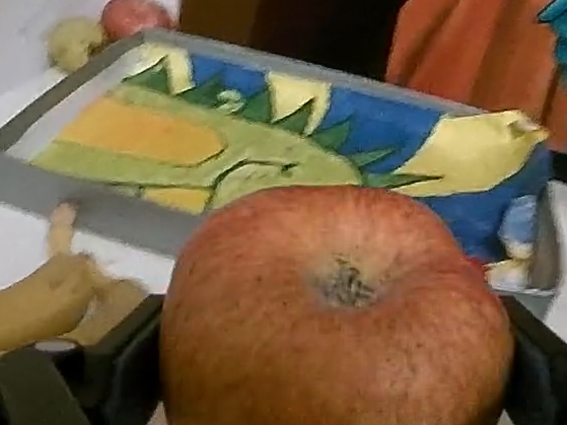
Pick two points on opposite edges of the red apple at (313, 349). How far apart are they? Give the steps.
Real size: about 5.6 cm
Edges: (160, 349), (512, 349)
Size in the image = 512 - 160 = 352 px
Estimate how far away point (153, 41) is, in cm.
64.6
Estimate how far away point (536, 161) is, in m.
0.56
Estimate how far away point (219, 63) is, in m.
0.64
